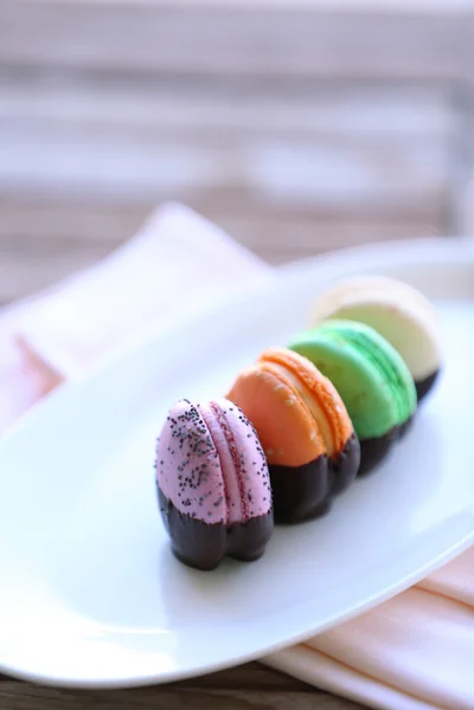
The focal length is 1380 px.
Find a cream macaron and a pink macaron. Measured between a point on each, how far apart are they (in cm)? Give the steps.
Cream macaron: pixel (390, 321), depth ≈ 40.9 cm
Pink macaron: pixel (212, 484), depth ≈ 34.6 cm
Offset in the image plane ≈ 6.7 cm
Depth offset = 40.9 − 34.6 = 6.3 cm
Total distance = √(offset in the image plane² + depth offset²) = √(6.7² + 6.3²) = 9.2 cm
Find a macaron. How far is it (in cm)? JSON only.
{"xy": [299, 432], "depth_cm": 36.1}
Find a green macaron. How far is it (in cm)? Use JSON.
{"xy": [364, 381], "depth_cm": 38.1}
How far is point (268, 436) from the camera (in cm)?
36.5
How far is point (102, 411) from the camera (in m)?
0.42
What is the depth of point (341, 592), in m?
0.35
